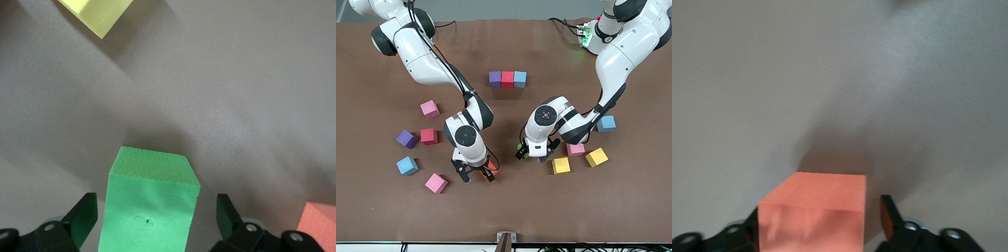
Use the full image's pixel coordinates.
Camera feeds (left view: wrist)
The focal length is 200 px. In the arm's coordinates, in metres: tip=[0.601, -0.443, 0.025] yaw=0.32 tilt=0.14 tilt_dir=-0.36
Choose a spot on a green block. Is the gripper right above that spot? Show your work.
Green block: pixel (149, 207)
Where the gripper would land: (156, 204)
Gap right in the image ≈ -0.005 m
Gap up in the image ≈ 0.016 m
Image right, in the arm's axes = (cos(yaw), sin(yaw)) = (cos(0.32), sin(0.32)) = (0.949, 0.315)
Image up, in the arm's axes = (-sin(yaw), cos(yaw)) = (-0.315, 0.949)
Move = gap right · image right + gap up · image up = -0.005 · (0.949, 0.315) + 0.016 · (-0.315, 0.949) = (-0.010, 0.014) m
Goal = tip + move = (0.601, -0.443) + (-0.010, 0.014) = (0.591, -0.429) m
Distance to move = √((-0.010)² + 0.014²) = 0.017 m
Lined up (within 0.02 m)? 0.017 < 0.02, so yes
